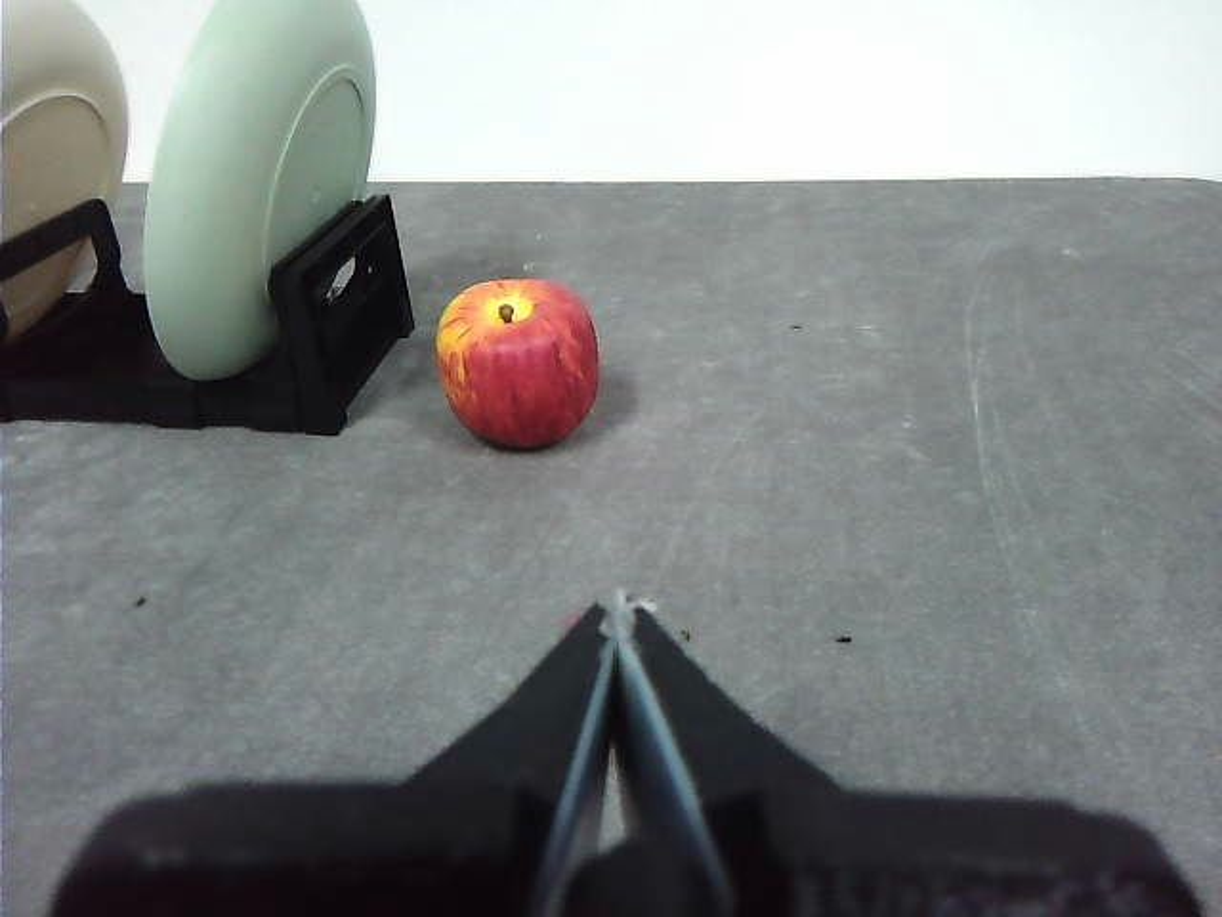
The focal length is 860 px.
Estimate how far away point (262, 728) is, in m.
0.261
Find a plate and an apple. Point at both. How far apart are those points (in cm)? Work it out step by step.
Plate: at (264, 144), depth ≈ 32.9 cm
Apple: at (516, 339), depth ≈ 35.0 cm
Offset in the image plane ≈ 11.7 cm
Depth offset = 35.0 − 32.9 = 2.1 cm
Total distance = √(offset in the image plane² + depth offset²) = √(11.7² + 2.1²) = 11.9 cm
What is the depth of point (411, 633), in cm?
29.3
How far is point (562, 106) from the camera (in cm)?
69.5
